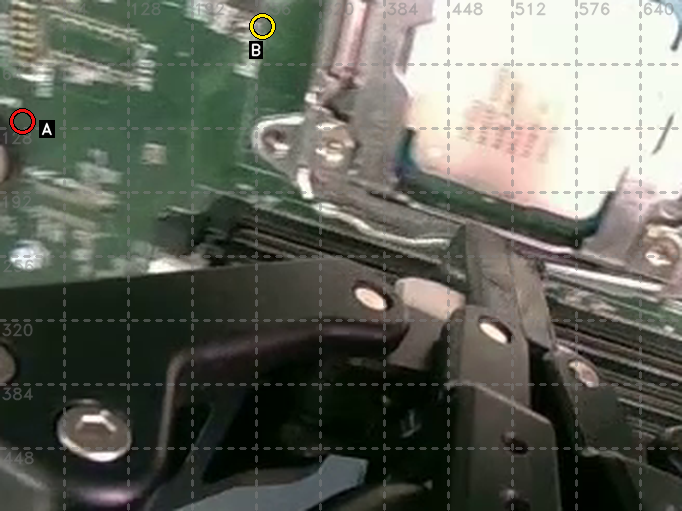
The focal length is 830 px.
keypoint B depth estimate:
16.7 centimeters
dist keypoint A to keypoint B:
6.0 centimeters
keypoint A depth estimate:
18.9 centimeters
